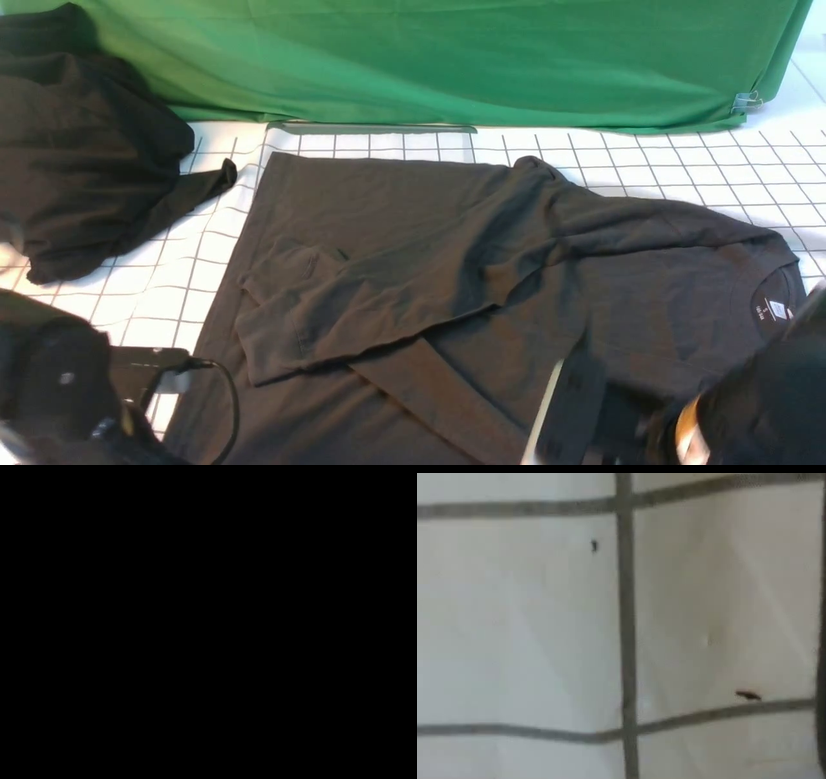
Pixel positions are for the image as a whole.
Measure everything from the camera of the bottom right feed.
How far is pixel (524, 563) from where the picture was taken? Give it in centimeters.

approx. 12.1 centimeters

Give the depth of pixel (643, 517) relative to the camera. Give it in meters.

approx. 0.120 meters

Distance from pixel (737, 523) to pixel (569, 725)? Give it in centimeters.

approx. 4.4 centimeters

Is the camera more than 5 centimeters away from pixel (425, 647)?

yes

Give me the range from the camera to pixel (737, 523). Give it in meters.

approx. 0.122 meters

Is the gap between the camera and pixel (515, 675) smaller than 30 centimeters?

yes

